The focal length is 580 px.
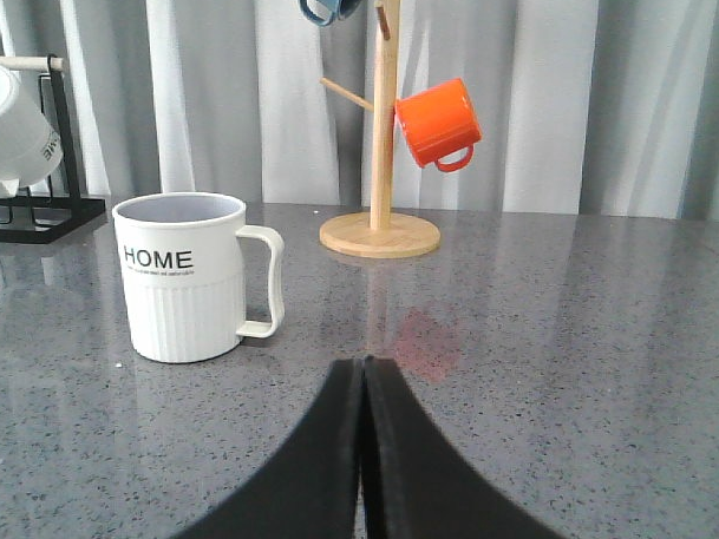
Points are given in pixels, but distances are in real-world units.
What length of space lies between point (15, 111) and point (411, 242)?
0.392 meters

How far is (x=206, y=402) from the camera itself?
0.343m

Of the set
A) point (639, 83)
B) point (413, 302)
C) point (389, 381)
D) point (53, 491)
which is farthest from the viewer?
point (639, 83)

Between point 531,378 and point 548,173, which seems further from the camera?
point 548,173

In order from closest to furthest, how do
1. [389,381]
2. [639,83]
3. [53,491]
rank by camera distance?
[389,381], [53,491], [639,83]

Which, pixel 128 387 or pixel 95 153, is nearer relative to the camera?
pixel 128 387

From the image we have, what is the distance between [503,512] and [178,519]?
0.763ft

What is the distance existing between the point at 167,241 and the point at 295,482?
29.8 centimetres

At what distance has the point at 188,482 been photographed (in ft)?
0.924

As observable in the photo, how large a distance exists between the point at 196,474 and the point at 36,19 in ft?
2.254

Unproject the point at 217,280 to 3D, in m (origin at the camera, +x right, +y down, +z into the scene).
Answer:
(-0.090, 0.007, 0.368)

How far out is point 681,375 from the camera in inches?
14.99

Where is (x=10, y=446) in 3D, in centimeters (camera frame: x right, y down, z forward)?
(-17.9, 9.1, 30.3)

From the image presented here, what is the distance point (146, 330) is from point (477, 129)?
35.8cm

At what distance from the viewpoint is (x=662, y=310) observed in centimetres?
47.5

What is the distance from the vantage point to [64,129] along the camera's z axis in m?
0.626

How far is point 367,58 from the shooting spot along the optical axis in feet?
2.316

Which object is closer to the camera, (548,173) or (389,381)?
(389,381)

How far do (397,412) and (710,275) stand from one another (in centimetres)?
56.3

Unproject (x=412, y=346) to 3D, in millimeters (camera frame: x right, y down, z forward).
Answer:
(38, 54, 411)

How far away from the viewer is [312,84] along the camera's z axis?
2.329 ft

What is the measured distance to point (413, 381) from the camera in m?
0.368

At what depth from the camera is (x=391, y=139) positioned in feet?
1.947
